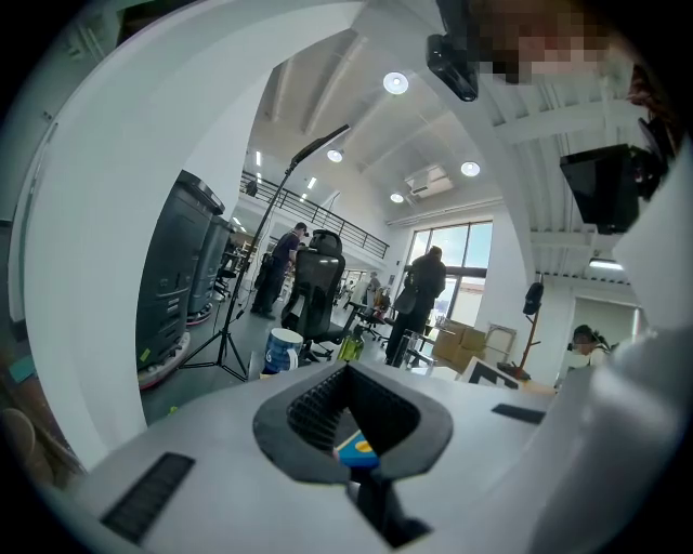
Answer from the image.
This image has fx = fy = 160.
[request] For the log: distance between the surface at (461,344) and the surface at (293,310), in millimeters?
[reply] 4014
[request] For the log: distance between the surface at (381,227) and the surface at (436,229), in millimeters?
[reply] 2449
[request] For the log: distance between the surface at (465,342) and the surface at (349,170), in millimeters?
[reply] 7252
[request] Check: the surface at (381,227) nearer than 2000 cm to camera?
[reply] Yes.
